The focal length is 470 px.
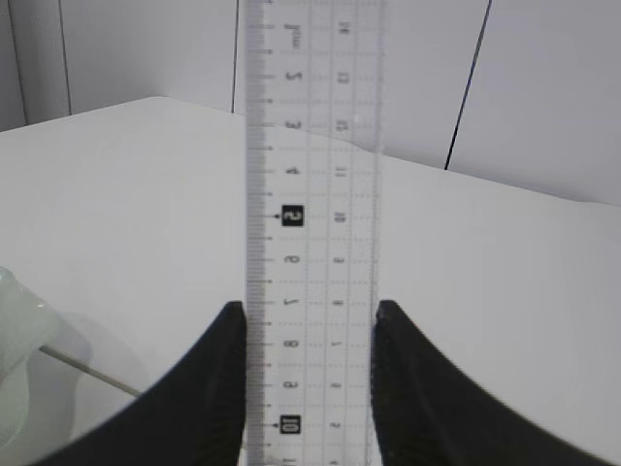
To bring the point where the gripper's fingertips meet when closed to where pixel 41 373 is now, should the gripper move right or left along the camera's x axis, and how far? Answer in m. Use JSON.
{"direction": "left", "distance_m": 0.170}

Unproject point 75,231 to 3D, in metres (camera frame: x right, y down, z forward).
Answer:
(-0.226, 0.016, 0.457)

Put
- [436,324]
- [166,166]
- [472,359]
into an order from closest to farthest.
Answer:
[472,359], [436,324], [166,166]

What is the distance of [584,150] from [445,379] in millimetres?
693

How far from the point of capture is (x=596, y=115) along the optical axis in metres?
0.64

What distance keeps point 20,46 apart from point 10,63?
0.05 metres

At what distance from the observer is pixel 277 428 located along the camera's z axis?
0.377 ft

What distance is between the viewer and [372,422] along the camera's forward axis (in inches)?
4.58

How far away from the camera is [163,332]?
1.139ft

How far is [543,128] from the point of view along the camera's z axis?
67.6cm

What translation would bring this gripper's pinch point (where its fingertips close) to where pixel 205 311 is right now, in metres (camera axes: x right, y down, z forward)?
(-0.083, 0.050, 0.252)

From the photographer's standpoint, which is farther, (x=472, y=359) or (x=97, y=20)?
(x=97, y=20)

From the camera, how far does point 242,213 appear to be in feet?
1.72

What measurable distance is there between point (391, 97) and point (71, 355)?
58.8 cm

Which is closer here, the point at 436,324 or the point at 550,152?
the point at 436,324

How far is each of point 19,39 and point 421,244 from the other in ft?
3.26

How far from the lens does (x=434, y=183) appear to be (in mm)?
664

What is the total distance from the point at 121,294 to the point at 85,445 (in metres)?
0.34

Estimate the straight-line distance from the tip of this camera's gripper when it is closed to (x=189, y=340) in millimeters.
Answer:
247

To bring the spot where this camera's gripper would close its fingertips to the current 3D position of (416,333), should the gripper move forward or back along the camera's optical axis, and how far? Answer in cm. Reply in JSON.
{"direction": "back", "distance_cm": 2.2}

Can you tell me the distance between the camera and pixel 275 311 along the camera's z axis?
0.11m

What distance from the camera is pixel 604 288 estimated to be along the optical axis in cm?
46.7

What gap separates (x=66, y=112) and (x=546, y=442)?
117.3 cm

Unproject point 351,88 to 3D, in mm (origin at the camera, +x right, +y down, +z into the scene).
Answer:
(9, -27, 104)

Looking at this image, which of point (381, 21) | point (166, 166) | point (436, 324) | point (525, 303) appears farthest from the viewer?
point (166, 166)

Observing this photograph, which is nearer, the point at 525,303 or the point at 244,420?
the point at 244,420

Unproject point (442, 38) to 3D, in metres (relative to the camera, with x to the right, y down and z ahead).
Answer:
(0.185, -0.250, 0.679)
